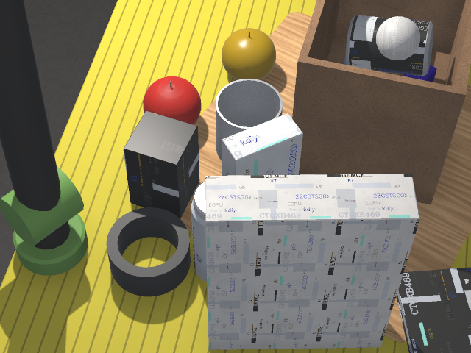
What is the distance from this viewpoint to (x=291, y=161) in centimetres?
108.3

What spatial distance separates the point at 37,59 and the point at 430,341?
1482 millimetres

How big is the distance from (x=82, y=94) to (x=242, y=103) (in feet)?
0.81

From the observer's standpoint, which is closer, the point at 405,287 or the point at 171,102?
the point at 405,287

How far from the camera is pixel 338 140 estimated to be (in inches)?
46.17

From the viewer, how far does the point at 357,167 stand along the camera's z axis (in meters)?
1.21

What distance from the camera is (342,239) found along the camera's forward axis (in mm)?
903

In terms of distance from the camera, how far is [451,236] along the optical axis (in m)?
1.20

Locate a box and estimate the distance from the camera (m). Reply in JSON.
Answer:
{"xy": [305, 258], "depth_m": 0.930}

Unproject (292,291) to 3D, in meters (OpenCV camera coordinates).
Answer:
(0.062, 0.125, 0.983)

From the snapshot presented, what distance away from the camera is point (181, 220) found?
47.45 inches

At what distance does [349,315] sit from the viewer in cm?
103.0

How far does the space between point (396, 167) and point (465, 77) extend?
168mm

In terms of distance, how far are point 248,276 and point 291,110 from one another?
0.43 metres

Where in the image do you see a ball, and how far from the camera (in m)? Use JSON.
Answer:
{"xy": [397, 38], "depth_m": 1.151}

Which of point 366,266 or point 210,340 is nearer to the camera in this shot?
point 366,266

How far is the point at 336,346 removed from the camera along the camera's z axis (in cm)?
109.1

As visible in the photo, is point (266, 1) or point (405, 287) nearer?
point (405, 287)

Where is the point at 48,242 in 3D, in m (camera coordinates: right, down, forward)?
(-0.232, 0.082, 1.122)
